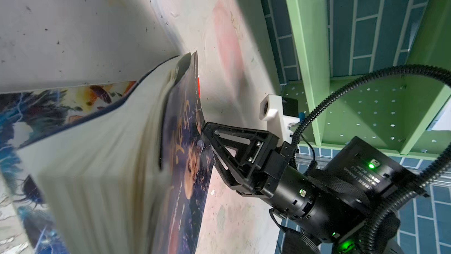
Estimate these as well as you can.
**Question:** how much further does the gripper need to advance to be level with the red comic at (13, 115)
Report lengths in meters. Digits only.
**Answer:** 0.046

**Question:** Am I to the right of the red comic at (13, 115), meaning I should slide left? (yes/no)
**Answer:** Yes.

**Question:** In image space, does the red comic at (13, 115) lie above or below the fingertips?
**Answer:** Above.

